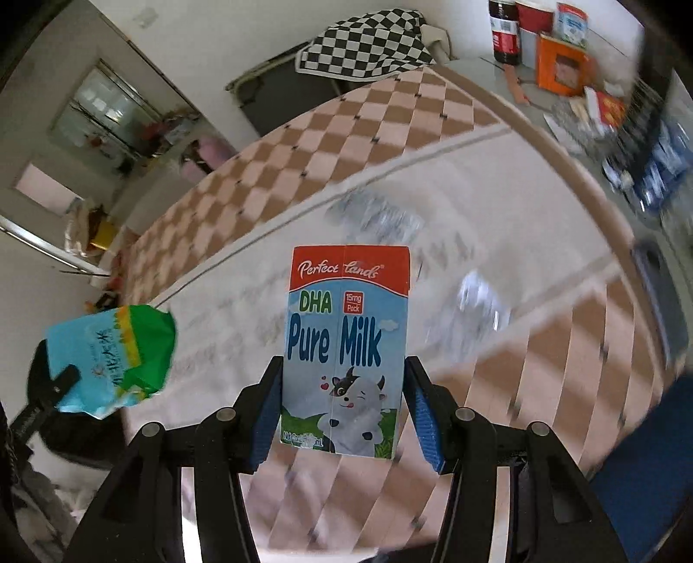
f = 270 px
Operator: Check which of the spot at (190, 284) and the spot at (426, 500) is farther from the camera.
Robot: the spot at (190, 284)
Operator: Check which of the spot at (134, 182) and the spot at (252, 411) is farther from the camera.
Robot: the spot at (134, 182)
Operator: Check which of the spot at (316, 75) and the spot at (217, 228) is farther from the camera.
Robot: the spot at (316, 75)
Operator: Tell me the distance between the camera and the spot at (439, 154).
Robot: 10.7 inches
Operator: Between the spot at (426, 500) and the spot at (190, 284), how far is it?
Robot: 15.6 inches
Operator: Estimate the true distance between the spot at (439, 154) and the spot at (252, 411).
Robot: 12.5 inches
